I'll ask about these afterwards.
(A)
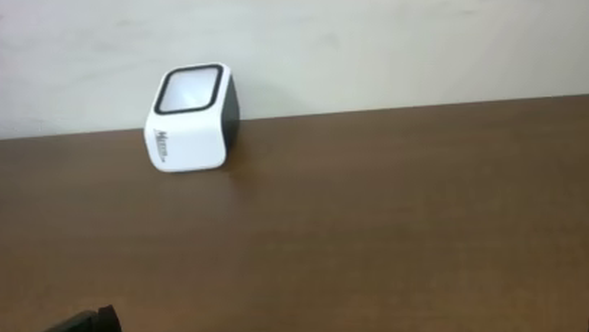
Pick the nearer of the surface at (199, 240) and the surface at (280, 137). the surface at (199, 240)
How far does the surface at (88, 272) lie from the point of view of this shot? 41.8 centimetres
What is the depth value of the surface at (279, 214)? 44.3 centimetres
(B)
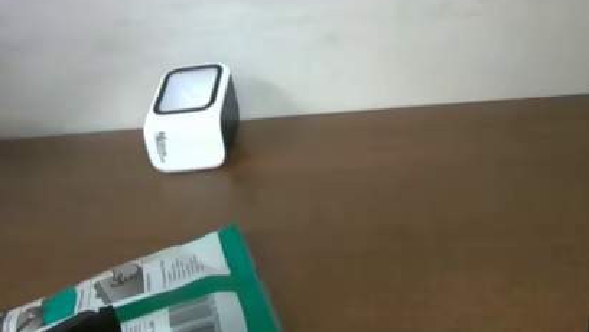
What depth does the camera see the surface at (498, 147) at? 47.6 centimetres
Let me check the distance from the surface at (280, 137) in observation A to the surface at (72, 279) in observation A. 27.9 centimetres
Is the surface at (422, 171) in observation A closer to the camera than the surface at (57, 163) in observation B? yes
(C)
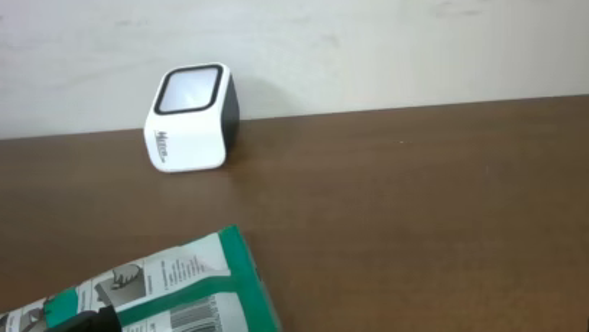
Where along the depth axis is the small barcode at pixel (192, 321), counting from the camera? 32.0 centimetres
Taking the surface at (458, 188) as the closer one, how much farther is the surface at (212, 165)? 11.7 centimetres
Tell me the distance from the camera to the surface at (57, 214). 52.0 centimetres
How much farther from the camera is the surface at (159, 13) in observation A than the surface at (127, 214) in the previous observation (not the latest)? 12.1 centimetres
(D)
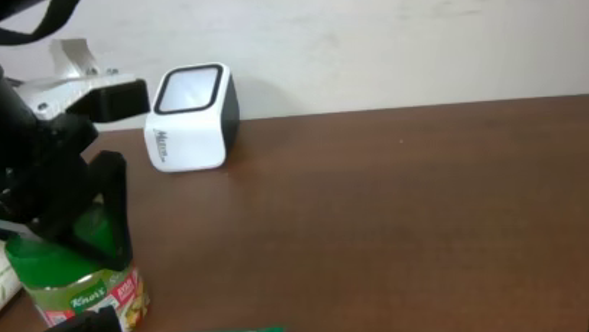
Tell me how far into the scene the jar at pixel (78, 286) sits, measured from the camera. 30.3 centimetres
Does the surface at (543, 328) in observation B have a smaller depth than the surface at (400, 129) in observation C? yes
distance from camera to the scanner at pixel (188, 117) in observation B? 52.9 centimetres
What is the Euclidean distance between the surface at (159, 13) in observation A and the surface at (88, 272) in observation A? 34.4 centimetres
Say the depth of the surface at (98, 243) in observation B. 45.6 centimetres
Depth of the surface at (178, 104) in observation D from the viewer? 55.6 centimetres
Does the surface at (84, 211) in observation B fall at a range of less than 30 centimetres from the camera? no
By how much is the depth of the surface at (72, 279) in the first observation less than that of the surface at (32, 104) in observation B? 30.5 centimetres
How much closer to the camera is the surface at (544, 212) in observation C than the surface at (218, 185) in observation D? 13.9 centimetres
